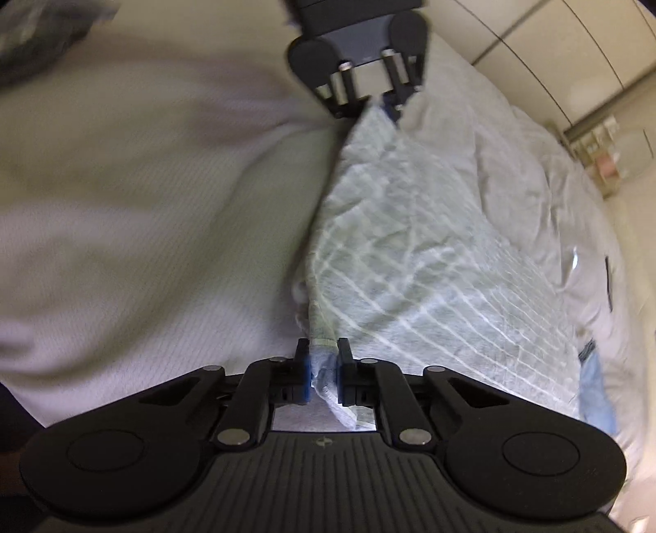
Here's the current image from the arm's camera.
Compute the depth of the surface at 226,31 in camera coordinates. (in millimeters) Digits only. 269
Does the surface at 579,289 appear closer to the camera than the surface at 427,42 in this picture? No
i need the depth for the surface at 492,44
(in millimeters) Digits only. 1296
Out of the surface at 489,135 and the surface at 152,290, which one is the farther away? surface at 489,135
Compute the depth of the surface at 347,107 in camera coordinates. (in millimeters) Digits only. 276
